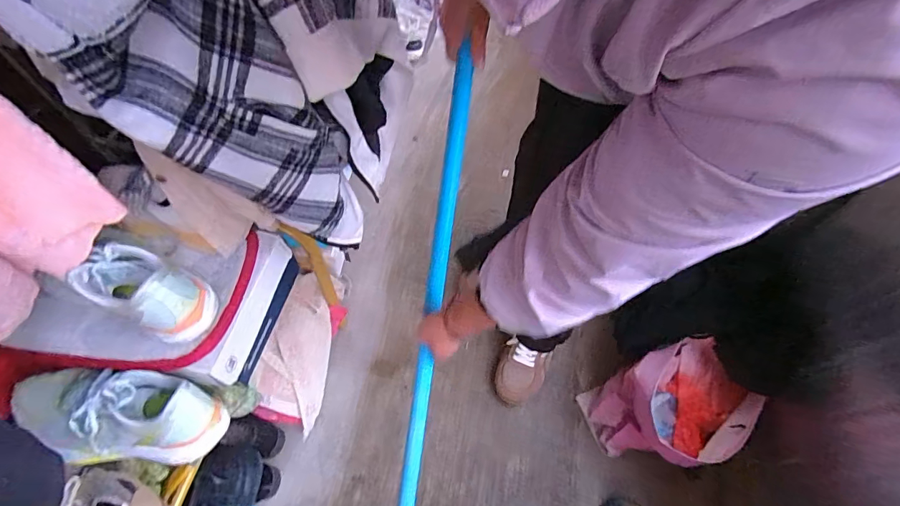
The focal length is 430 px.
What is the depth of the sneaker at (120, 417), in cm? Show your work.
Edges: (13, 416), (230, 417)
Physical size parallel to the image plane: about 28.8 cm
Apparent size = sqrt((230 - 13)^2 + (417 - 416)^2) = 217 px
Distance = focal length * physical size / apparent size = 430 * 28.8 / 217 = 57.1 cm
